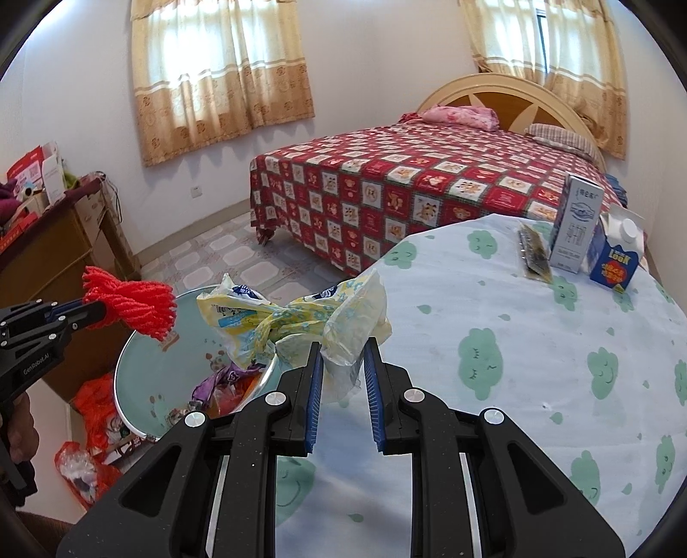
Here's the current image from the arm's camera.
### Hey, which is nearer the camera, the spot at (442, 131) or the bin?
The bin

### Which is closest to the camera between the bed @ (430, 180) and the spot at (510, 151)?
The bed @ (430, 180)

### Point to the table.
(530, 372)

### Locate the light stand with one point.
I can't see the light stand here.

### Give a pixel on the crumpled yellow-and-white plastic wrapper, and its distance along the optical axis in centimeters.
(301, 318), 14.1 centimeters

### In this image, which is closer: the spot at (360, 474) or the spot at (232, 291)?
The spot at (360, 474)

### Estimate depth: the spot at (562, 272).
About 27.0 centimeters

